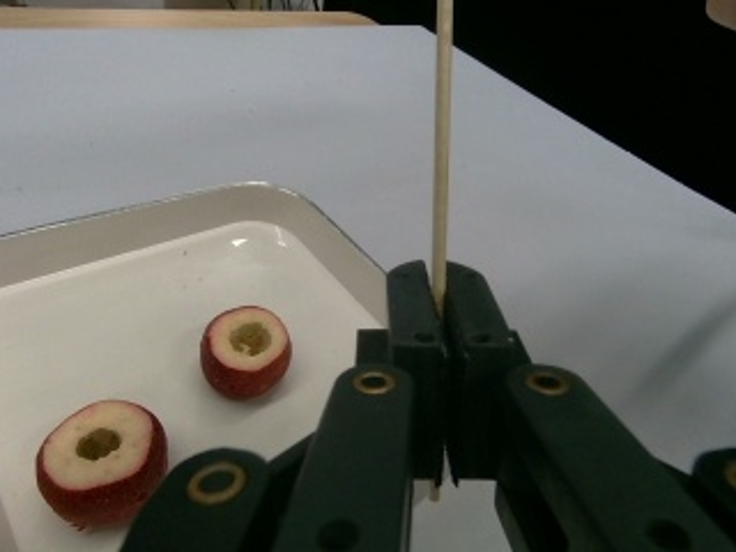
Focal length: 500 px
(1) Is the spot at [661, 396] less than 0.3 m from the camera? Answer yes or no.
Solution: Yes.
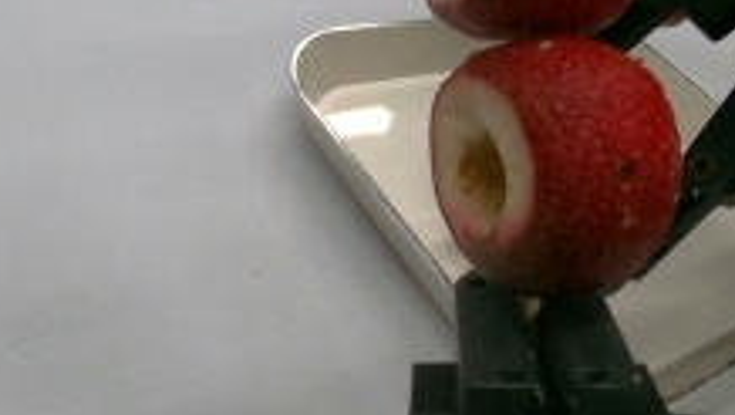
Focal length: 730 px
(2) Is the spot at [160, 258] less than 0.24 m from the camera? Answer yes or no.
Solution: Yes.
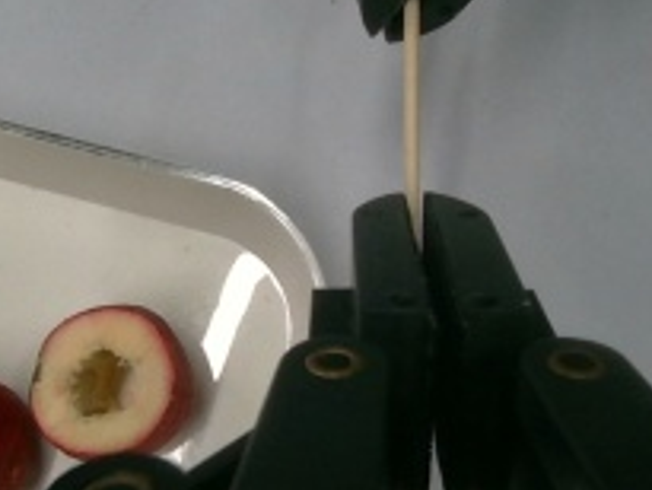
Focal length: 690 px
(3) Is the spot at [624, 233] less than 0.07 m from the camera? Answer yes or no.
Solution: No.
